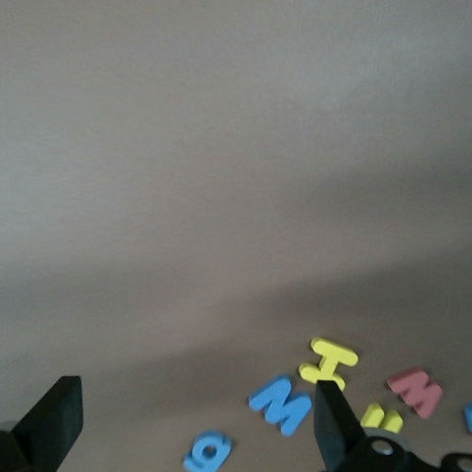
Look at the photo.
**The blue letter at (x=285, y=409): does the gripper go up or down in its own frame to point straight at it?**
down

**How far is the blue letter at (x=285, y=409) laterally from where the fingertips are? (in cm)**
5.3 cm right

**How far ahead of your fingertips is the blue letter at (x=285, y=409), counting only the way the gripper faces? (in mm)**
106 mm

